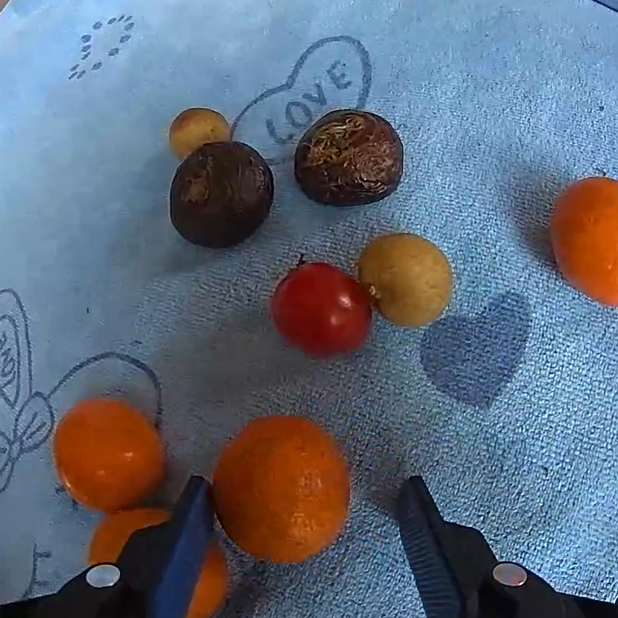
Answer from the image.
Not the length, the width: how wide is the tomato @ (322, 310) (m)? No need to be exact. Answer: roughly 0.03 meters
How far does the camera sit from the oval orange fruit @ (106, 448) (m)? No need to be exact. Answer: Depth: 0.13 meters.
